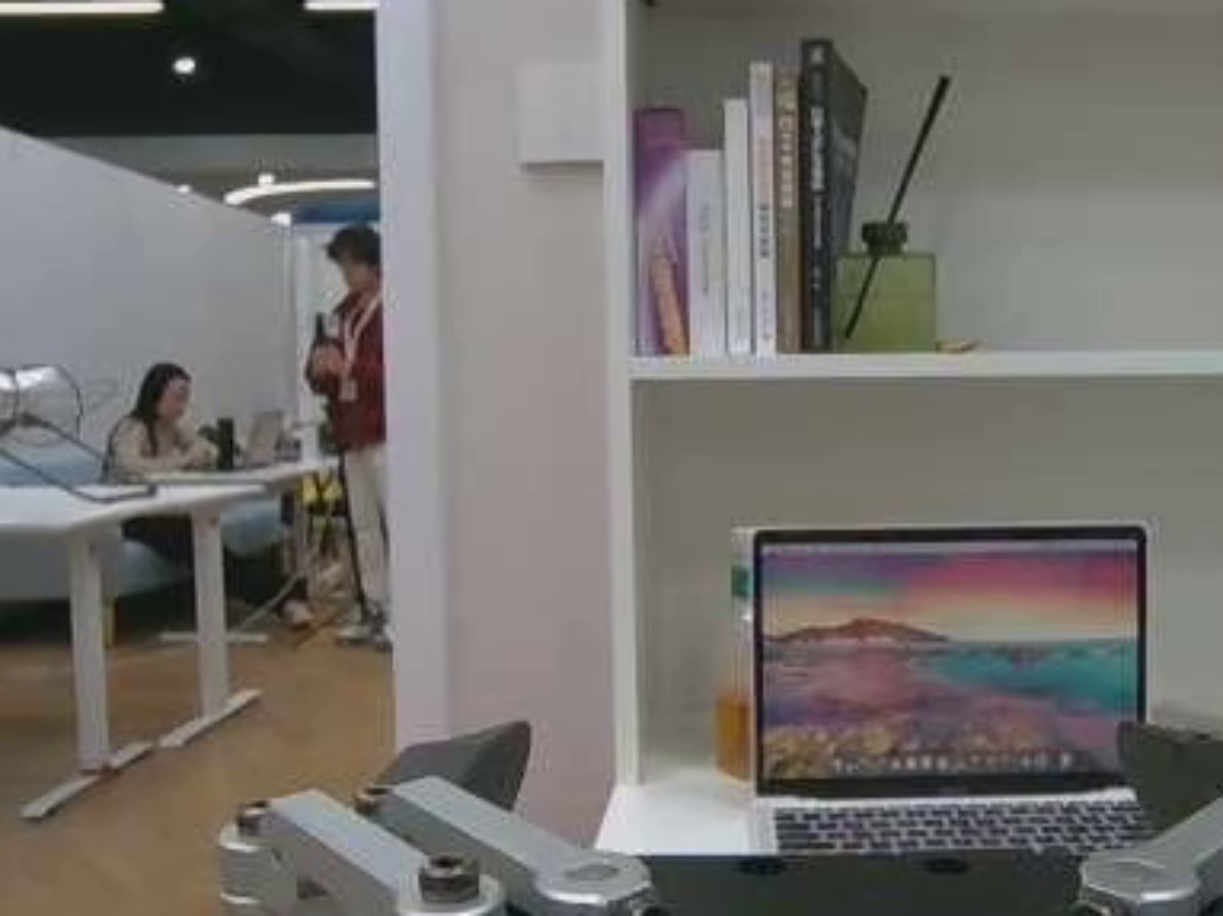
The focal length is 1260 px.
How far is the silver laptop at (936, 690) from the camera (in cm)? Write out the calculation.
Actual size ≈ 29.8 cm
Edge pixels: (756, 692), (1146, 688)
Size in pixels = √((1146 − 756)² + (692 − 688)²) = 390 px
Depth = focal length × actual size / size in pixels = 1260 × 29.8 / 390 = 96.3 cm
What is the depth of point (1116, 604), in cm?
95.8
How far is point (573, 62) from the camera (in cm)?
121.8
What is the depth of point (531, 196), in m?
1.23
